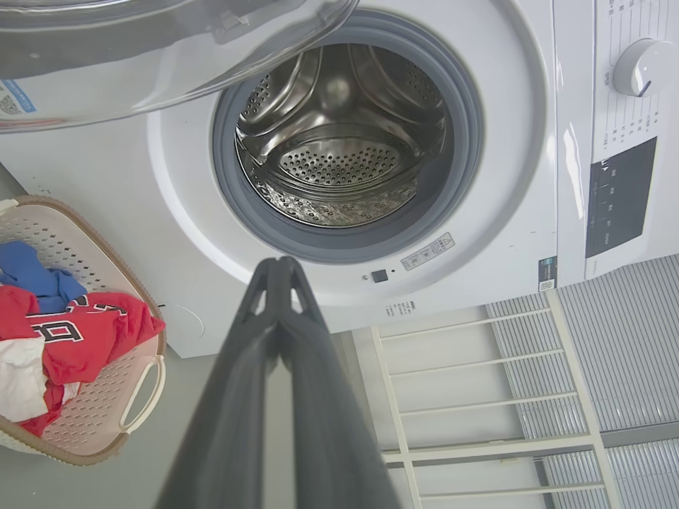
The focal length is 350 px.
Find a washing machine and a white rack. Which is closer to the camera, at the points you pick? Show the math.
Washing machine: pixel (363, 161), depth ~ 82.6 cm
White rack: pixel (532, 447), depth ~ 141.6 cm
Compare the depths: 82.6 < 141.6
Closer: washing machine
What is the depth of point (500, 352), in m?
1.603
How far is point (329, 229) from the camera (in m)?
0.586
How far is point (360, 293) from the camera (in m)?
0.593
